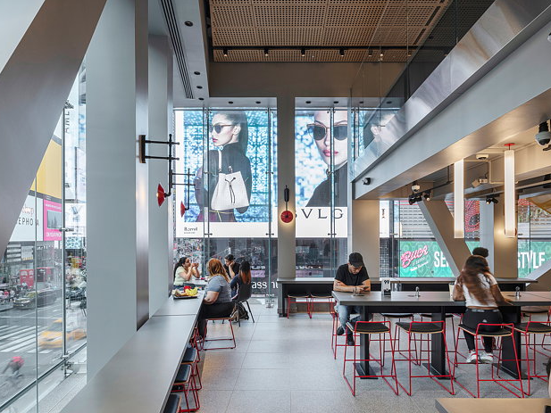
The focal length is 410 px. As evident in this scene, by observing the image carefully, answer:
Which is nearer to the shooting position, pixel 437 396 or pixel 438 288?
pixel 437 396

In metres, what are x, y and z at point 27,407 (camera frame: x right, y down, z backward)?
(-2.43, 1.97, -4.05)

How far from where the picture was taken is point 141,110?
12.1 feet

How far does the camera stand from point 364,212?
31.4 ft

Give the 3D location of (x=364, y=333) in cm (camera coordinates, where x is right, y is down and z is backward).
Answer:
(103, 147, -467)

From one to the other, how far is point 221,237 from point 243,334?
3.75m

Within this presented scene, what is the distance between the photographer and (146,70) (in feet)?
12.8

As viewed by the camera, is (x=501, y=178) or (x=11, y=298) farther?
(x=501, y=178)

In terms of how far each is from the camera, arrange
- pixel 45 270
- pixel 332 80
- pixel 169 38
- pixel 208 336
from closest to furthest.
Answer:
pixel 45 270
pixel 169 38
pixel 208 336
pixel 332 80

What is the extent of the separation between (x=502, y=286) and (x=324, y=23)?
22.3 feet

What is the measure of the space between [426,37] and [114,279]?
4246mm

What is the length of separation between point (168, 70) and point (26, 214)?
302 centimetres

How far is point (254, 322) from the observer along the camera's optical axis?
810cm

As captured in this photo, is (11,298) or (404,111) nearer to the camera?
(11,298)

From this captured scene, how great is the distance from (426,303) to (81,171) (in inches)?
200

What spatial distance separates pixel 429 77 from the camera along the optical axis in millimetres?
4225

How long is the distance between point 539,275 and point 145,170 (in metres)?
9.49

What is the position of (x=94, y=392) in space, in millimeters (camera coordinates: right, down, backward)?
(-1004, 1035, -2284)

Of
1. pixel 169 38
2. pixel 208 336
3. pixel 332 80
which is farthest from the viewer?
pixel 332 80

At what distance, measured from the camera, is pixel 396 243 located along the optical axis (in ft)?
35.7

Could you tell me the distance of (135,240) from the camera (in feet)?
11.2

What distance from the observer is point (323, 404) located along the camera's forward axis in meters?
4.15

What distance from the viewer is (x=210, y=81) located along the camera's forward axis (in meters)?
9.17
